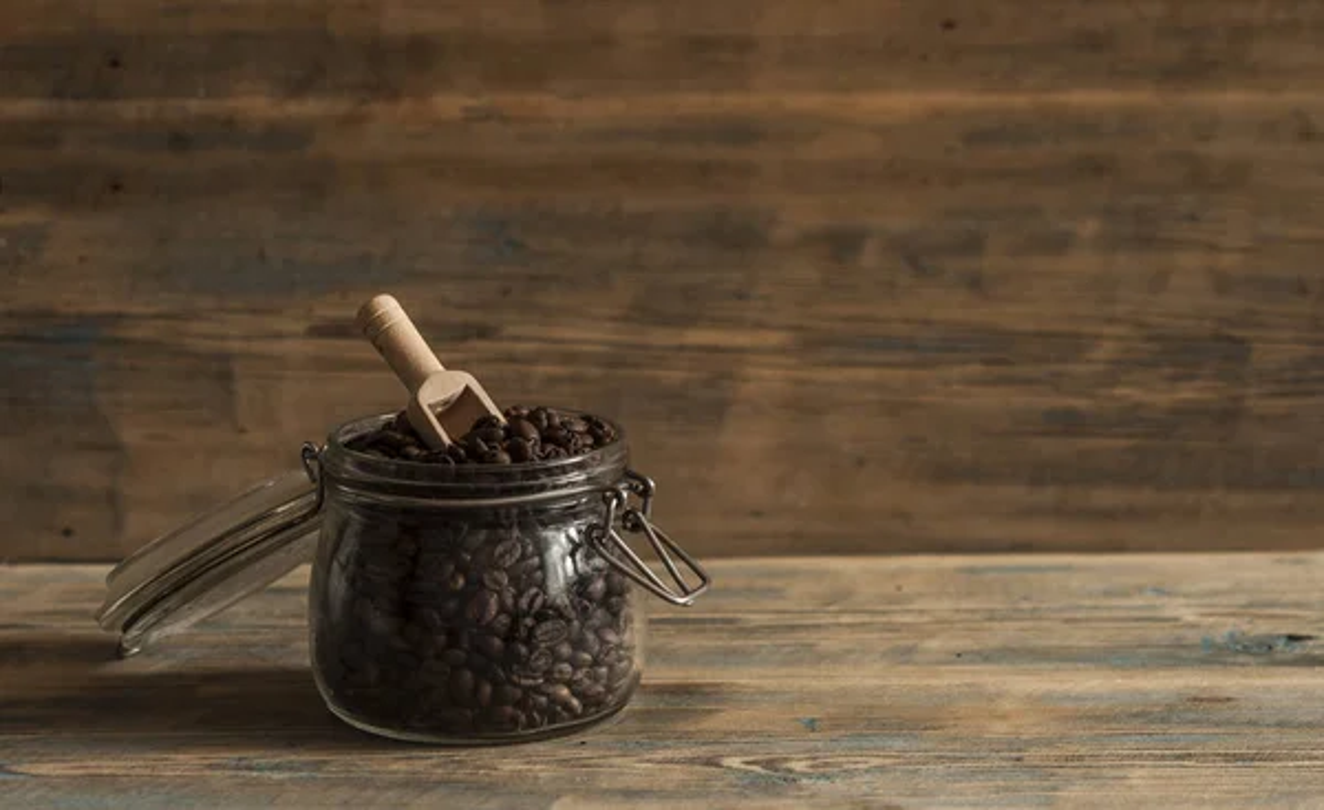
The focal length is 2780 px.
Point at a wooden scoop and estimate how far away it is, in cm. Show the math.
Position in the image: (424, 376)
Edge pixels: (367, 303), (466, 431)
Size in the image = √((466 − 367)² + (431 − 303)²) = 162 px
True size ≈ 5.1 cm
Distance from the camera = focal length × true size / size in the image = 2780 × 5.1 / 162 = 87.5 cm
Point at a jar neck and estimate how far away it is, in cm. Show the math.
Position in the image: (466, 475)
Edge pixels: (323, 469), (621, 477)
Size in the image = √((621 − 323)² + (477 − 469)²) = 298 px
True size ≈ 9.1 cm
Distance from the camera = focal length × true size / size in the image = 2780 × 9.1 / 298 = 84.9 cm
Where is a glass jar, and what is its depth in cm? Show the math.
Position in the image: (435, 588)
Edge pixels: (122, 566), (691, 601)
Size in the image = √((691 − 122)² + (601 − 566)²) = 570 px
True size ≈ 17.6 cm
Distance from the camera = focal length × true size / size in the image = 2780 × 17.6 / 570 = 85.8 cm
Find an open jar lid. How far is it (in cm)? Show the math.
Position in the image: (215, 559)
Edge pixels: (102, 627), (318, 493)
Size in the image = √((318 − 102)² + (627 − 493)²) = 254 px
True size ≈ 8.4 cm
Distance from the camera = focal length × true size / size in the image = 2780 × 8.4 / 254 = 91.9 cm
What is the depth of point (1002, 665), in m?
0.949
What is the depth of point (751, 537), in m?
1.104
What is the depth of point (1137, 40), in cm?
106.3
